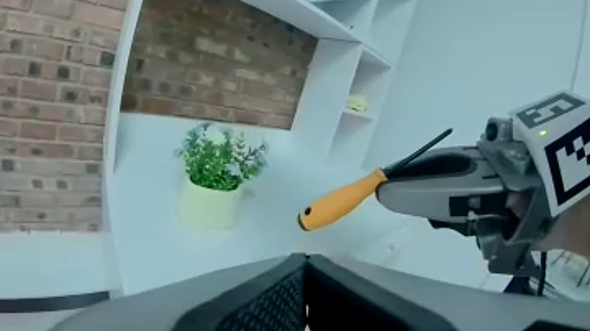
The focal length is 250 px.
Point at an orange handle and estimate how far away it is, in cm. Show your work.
Position in the image: (330, 208)
Endpoints: (299, 224), (388, 178)
Span in pixels = √((388 − 299)² + (224 − 178)²) = 100 px
Physical span ≈ 9.0 cm
Depth = focal length × physical span / span in pixels = 250 × 9.0 / 100 = 22.5 cm
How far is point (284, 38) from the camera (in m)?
0.993
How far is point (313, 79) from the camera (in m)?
1.014
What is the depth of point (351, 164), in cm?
116.1
